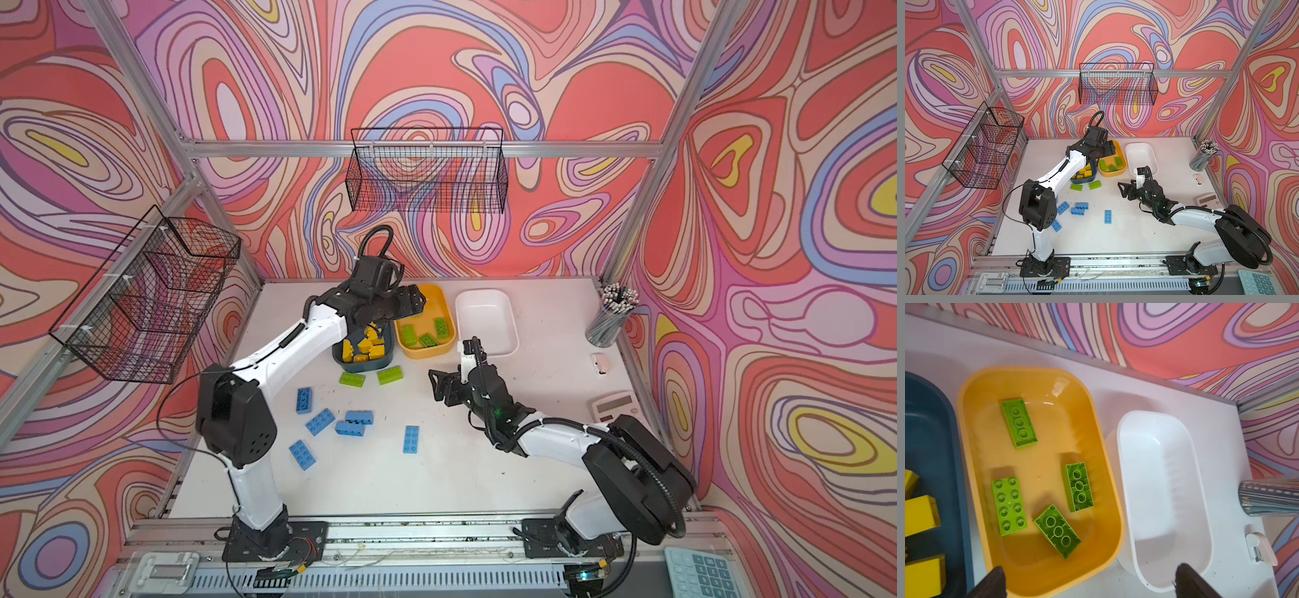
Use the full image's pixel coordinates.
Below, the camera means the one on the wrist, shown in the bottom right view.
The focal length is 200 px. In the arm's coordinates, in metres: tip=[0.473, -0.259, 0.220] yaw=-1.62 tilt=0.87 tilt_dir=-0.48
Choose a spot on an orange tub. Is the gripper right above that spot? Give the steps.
Orange tub: at (1041, 461)
Spot straight below the gripper: (1017, 549)
Offset right in the picture ≈ 0.021 m
Offset up in the picture ≈ 0.114 m
Picture right, in the arm's axes = (cos(yaw), sin(yaw)) = (cos(-1.62), sin(-1.62)) = (-0.049, -0.999)
Picture up, in the arm's axes = (-sin(yaw), cos(yaw)) = (0.999, -0.049)
Move = offset right * picture right + offset up * picture up = 0.021 * (-0.049, -0.999) + 0.114 * (0.999, -0.049) = (0.113, -0.027) m
Target = tip + move = (0.473, -0.259) + (0.113, -0.027) = (0.586, -0.286) m
Distance to move = sqrt(0.113^2 + (-0.027)^2) = 0.116 m
Lined up (within 0.02 m)? 0.116 >= 0.02, so no
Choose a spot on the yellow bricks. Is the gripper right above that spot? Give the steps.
Yellow bricks: at (907, 517)
Spot straight below the gripper: (1017, 549)
Offset right in the picture ≈ -0.111 m
Offset up in the picture ≈ 0.034 m
Picture right, in the arm's axes = (cos(yaw), sin(yaw)) = (cos(-1.62), sin(-1.62)) = (-0.049, -0.999)
Picture up, in the arm's axes = (-sin(yaw), cos(yaw)) = (0.999, -0.049)
Move = offset right * picture right + offset up * picture up = -0.111 * (-0.049, -0.999) + 0.034 * (0.999, -0.049) = (0.039, 0.109) m
Target = tip + move = (0.473, -0.259) + (0.039, 0.109) = (0.512, -0.150) m
Distance to move = sqrt(0.039^2 + 0.109^2) = 0.116 m
Lined up (within 0.02 m)? 0.116 >= 0.02, so no
